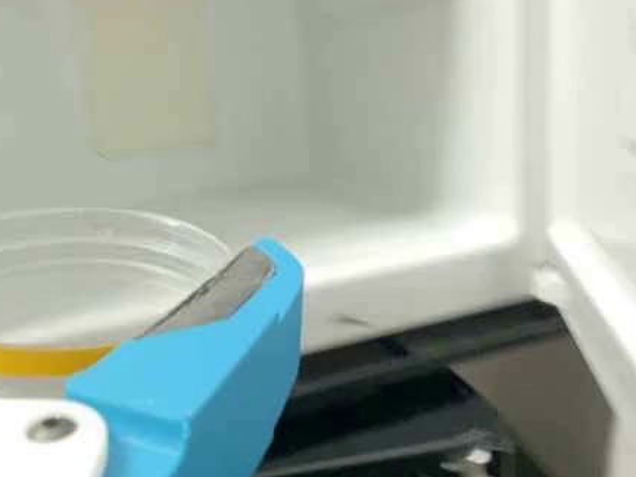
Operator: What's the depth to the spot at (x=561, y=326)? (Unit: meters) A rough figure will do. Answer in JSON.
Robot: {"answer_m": 0.35}
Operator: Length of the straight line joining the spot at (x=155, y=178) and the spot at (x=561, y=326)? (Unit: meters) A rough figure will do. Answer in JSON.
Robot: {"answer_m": 0.32}
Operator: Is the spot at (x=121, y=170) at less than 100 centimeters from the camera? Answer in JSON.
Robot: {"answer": true}
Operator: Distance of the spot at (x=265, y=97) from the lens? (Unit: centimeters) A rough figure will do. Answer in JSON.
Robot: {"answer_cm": 53}
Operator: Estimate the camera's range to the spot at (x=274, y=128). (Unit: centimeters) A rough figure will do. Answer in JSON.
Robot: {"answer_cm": 54}
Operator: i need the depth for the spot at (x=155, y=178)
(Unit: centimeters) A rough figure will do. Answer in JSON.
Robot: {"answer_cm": 52}
